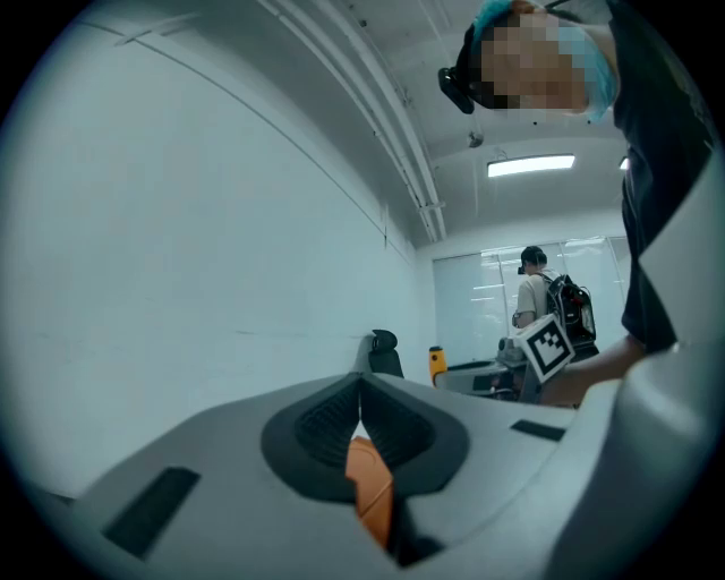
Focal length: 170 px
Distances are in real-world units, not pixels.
Operator: Now find how far pixel [352, 232] is from pixel [212, 290].
Robot: It's about 41.3 inches.
Operator: How far is pixel [254, 380] from where the picture was taken?
Robot: Approximately 22.2 inches.
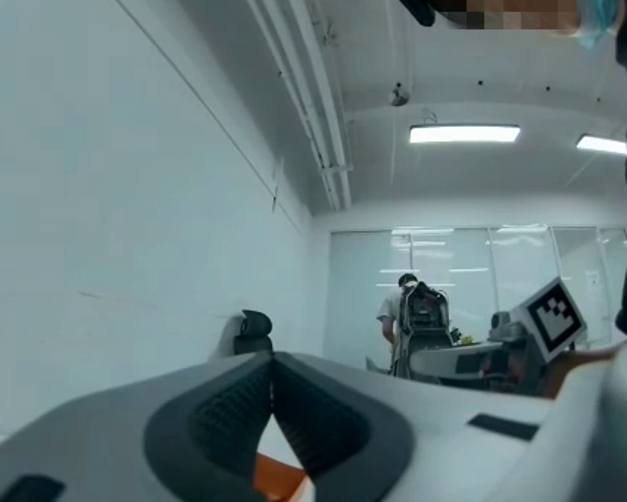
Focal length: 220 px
Operator: Now find how far pixel [287, 343] is from pixel [248, 96].
Robot: It's about 92.5 inches.
Operator: How far is pixel [408, 212] from where the picture was taken?
Robot: Approximately 121.1 inches.
